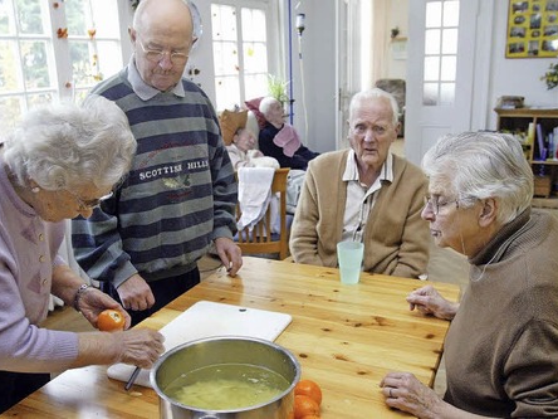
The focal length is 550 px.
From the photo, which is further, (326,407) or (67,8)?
(67,8)

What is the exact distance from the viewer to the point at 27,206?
40.3 inches

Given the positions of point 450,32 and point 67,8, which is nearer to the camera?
point 67,8

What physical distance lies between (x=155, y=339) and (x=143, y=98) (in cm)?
75

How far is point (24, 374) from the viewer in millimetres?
1221

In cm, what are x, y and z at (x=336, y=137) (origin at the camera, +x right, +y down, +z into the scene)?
(64, -81, 622)

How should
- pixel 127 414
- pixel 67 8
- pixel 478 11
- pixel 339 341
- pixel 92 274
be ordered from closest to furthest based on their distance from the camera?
pixel 127 414 < pixel 339 341 < pixel 92 274 < pixel 67 8 < pixel 478 11

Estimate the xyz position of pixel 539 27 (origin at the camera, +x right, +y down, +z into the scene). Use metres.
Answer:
(2.41, -1.69, 5.22)

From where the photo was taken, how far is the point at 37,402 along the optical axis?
0.99m

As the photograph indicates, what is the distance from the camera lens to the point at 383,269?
1.81m

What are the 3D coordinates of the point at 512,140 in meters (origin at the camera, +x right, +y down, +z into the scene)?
(0.45, -0.13, 1.09)

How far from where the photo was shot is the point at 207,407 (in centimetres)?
87

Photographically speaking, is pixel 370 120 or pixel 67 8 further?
pixel 67 8

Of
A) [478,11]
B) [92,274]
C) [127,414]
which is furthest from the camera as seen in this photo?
[478,11]

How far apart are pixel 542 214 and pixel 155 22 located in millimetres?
1047

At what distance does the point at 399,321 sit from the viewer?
1.32 metres

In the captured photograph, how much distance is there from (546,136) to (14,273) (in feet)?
17.6

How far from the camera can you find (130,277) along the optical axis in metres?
1.41

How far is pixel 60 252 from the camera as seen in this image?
10.00 ft

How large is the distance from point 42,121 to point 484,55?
5294 mm

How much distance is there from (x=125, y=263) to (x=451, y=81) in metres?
4.91

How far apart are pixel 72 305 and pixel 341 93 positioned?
15.7 ft

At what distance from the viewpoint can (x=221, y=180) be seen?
1.78 m
